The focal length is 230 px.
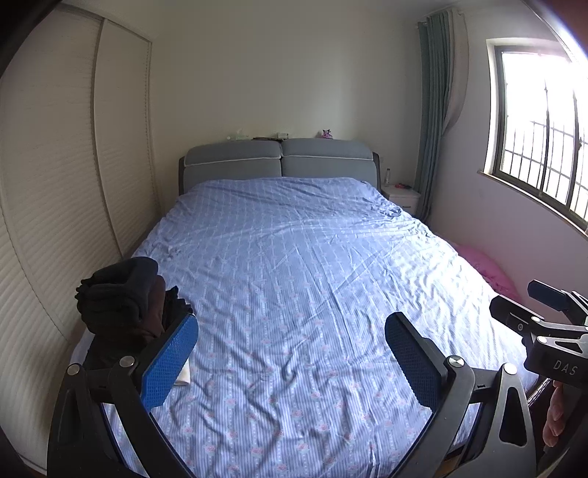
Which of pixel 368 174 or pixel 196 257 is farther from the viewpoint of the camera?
pixel 368 174

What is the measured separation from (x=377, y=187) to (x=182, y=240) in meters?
1.76

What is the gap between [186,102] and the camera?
171.1 centimetres

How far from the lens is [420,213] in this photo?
2.18 metres

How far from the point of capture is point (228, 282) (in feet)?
2.63

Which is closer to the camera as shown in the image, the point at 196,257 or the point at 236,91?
the point at 196,257

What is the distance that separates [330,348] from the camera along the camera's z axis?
0.58 metres

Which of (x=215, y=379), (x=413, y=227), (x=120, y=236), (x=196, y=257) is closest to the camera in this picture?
(x=215, y=379)

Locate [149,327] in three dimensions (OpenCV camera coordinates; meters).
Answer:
(-0.318, 0.171, 0.415)

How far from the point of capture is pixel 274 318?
66.2 cm

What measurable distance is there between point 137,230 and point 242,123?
1424 mm

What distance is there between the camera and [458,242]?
5.733 feet

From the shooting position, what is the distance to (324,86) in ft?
5.87

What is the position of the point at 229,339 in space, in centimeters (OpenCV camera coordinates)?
(-17.2, 24.9, 58.5)

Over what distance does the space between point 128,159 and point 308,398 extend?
2.13m

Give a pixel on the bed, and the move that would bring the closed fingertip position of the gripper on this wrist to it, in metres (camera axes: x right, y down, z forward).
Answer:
[301, 265], offset (0.042, 0.022, 0.761)

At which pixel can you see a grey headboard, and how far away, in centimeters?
[279,161], 188.9 centimeters

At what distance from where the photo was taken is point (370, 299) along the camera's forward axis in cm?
73.2

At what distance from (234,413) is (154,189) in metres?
2.36
